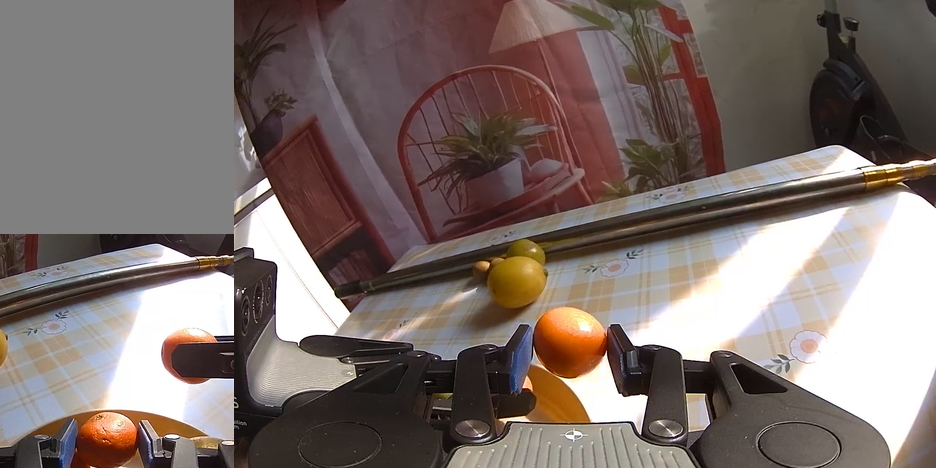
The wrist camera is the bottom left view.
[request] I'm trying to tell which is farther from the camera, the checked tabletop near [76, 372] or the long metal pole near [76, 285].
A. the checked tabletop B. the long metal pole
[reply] B. the long metal pole
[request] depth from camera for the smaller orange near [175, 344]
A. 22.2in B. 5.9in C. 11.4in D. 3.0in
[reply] B. 5.9in
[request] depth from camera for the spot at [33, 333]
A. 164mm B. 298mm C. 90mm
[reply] B. 298mm
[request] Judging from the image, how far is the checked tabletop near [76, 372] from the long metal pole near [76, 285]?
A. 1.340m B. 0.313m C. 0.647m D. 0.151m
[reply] D. 0.151m
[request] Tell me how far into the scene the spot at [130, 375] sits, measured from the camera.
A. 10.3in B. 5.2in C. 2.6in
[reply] A. 10.3in
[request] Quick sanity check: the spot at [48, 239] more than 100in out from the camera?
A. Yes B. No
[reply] B. No
